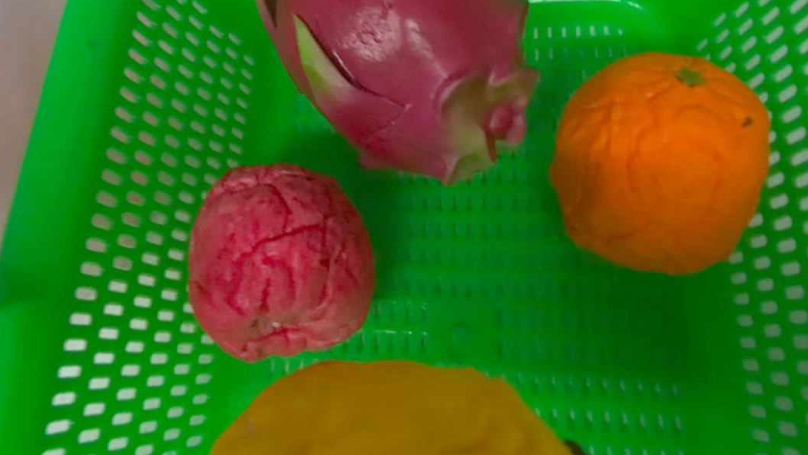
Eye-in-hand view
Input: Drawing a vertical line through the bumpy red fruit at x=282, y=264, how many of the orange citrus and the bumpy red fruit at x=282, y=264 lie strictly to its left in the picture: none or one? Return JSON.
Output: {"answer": "none"}
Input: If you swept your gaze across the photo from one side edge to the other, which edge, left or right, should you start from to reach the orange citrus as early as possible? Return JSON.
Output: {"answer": "right"}
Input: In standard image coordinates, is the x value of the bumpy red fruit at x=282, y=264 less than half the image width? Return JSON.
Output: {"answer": "yes"}
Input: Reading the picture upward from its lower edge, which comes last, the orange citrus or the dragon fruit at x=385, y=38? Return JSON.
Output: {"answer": "the dragon fruit"}
